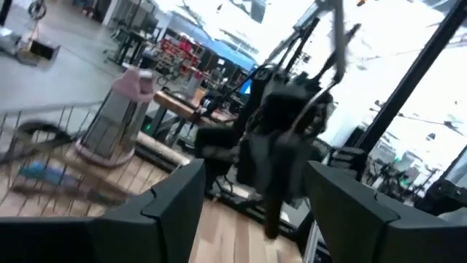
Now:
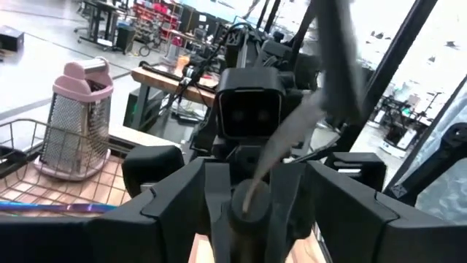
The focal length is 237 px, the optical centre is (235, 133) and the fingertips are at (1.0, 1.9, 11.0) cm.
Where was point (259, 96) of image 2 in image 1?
[292, 103]
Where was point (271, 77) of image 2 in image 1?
[303, 92]
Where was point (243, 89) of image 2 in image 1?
[284, 96]
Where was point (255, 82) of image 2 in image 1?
[292, 93]
